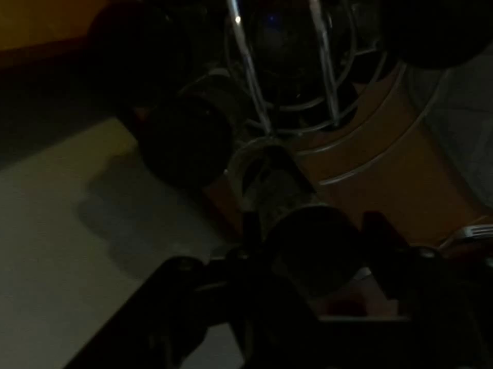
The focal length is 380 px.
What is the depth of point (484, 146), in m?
0.383
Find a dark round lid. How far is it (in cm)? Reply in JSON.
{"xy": [184, 141], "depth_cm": 18.1}
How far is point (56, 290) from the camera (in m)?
0.260
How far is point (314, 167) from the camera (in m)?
0.423
